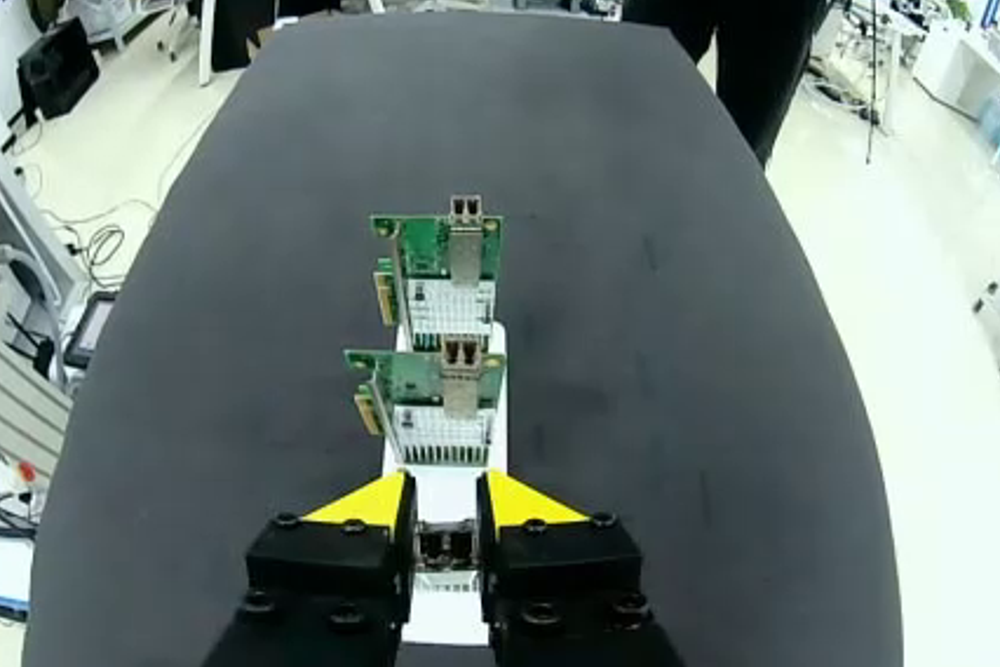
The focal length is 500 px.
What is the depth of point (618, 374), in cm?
34.3
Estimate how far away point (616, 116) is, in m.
0.532
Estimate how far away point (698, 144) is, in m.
0.504
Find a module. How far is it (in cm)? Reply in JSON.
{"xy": [435, 283], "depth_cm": 27.0}
